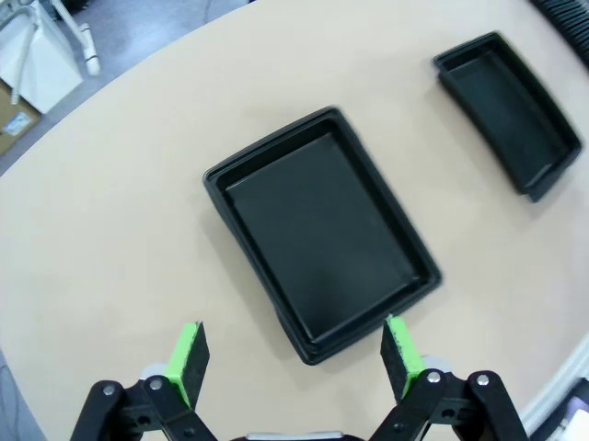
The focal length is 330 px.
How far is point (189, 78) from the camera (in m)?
0.331
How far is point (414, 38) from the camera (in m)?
0.341
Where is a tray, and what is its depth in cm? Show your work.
Pixel: (340, 261)
Edges: (266, 138), (377, 327)
Size in the image = √((377 − 266)² + (327 − 138)²) = 219 px
Physical size ≈ 18.7 cm
Depth = focal length × physical size / size in the image = 330 × 18.7 / 219 = 28.2 cm
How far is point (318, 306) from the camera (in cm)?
28.9
